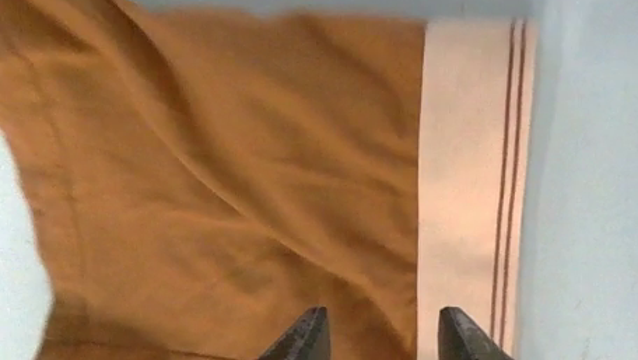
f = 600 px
- Please say distance from gripper finger tip until the garment at [246, 191].
- approximately 99 millimetres
